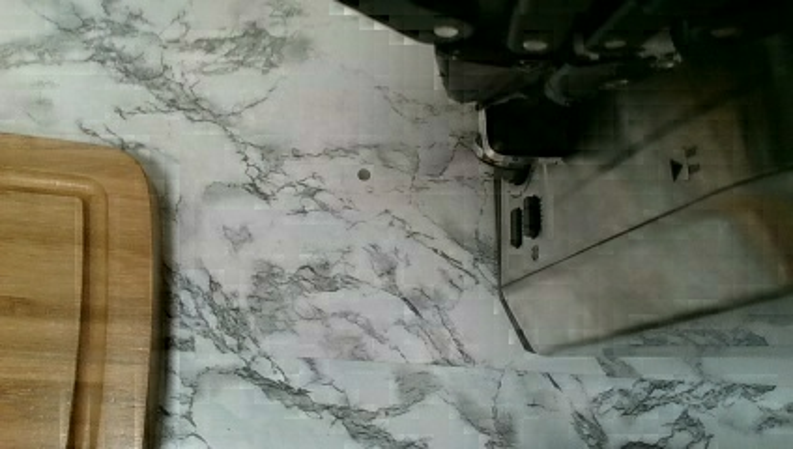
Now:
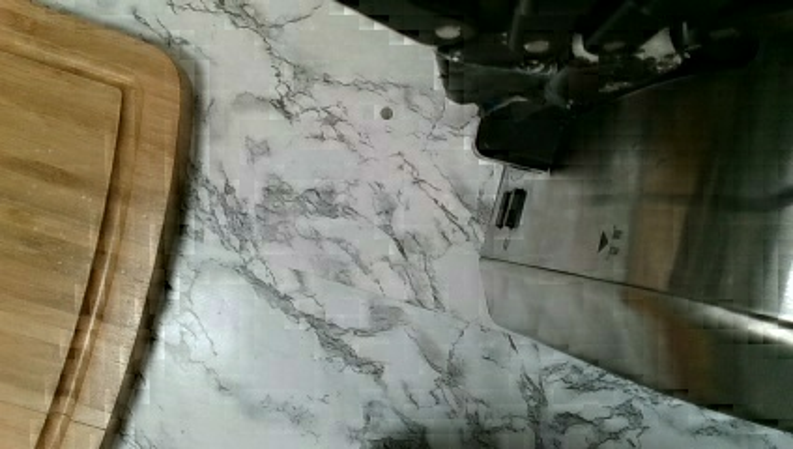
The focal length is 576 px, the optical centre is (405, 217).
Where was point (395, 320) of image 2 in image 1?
[426, 387]
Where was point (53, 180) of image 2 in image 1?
[12, 313]
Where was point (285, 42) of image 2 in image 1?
[246, 127]
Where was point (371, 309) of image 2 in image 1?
[397, 381]
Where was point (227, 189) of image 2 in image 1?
[212, 287]
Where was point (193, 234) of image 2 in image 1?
[183, 345]
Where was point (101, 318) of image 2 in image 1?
out of view
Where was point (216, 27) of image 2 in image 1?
[171, 125]
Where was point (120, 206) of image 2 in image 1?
[97, 326]
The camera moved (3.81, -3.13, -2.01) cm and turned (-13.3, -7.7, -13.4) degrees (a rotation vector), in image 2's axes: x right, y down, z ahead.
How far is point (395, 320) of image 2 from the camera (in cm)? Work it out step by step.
Match in image 1: (426, 387)
Lens distortion: small
Corrected for the turn = (426, 387) rotated by (13.3, 7.7, 13.4) degrees = (478, 260)
Disparity in x = 478 - 395 = 83 px
Pixels from centre = 478 - 405 = 73 px
Depth = (focal length · move right - pixels from centre · move ahead) / disparity = (576 · 3.81 - 73 · (-2.01)) / 83 = (2194.56 - (-146.73)) / 83 = 2341.29 / 83 = 28.2 cm
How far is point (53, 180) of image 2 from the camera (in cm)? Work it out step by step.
Match in image 1: (12, 313)
Lens distortion: small
Corrected for the turn = (12, 313) rotated by (13.3, 7.7, 13.4) degrees = (119, 99)
Disparity in y = 99 - 180 = -81 px
Pixels from centre = 99 - 217 = -118 px
Depth = (focal length · move down - pixels from centre · move ahead) / disparity = (576 · (-3.13) - (-118) · (-2.01)) / (-81) = (-1802.88 - 237.18) / (-81) = -2040.06 / (-81) = 25.2 cm
